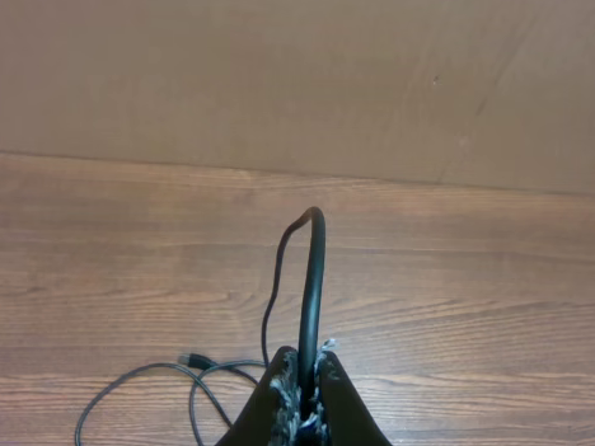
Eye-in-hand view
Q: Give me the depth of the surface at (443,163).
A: 30.8 inches
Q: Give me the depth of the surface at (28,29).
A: 22.2 inches
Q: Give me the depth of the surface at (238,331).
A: 23.3 inches
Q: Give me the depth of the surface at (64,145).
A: 28.5 inches
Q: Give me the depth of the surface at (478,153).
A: 30.0 inches
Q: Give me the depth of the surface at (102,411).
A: 20.1 inches
